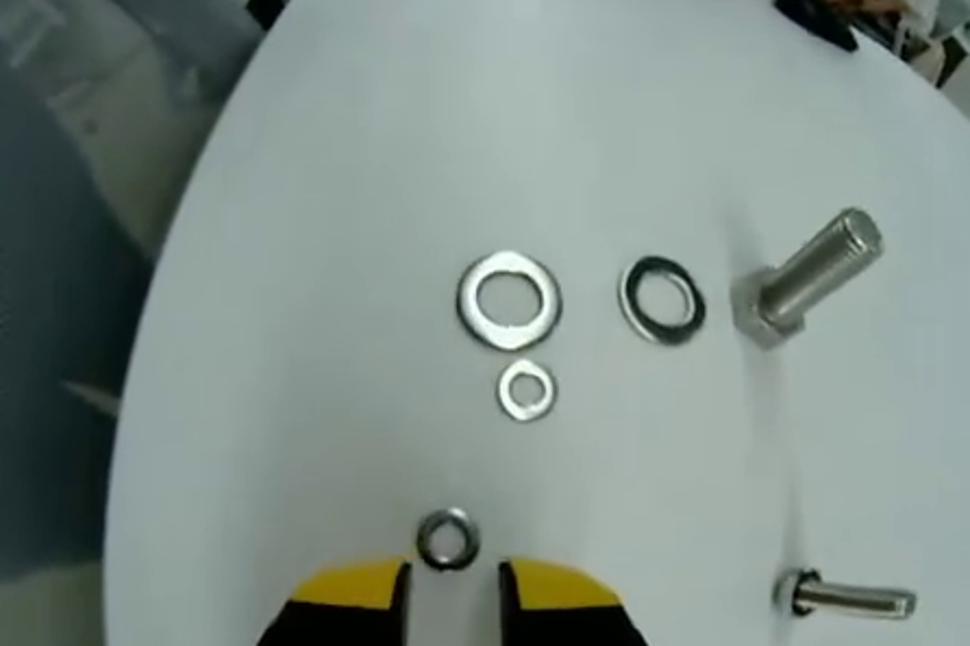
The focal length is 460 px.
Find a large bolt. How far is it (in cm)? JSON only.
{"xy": [775, 296], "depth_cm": 13.0}
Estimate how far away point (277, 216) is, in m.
0.17
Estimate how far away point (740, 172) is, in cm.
17.1
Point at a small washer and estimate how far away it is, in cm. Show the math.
Location: (523, 414)
Endpoints: (527, 359), (527, 420)
Apparent size = 420 − 359 = 61 px
Actual size ≈ 1.9 cm
Depth = focal length × actual size / apparent size = 460 × 1.9 / 61 = 14.3 cm
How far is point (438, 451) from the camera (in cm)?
13.7
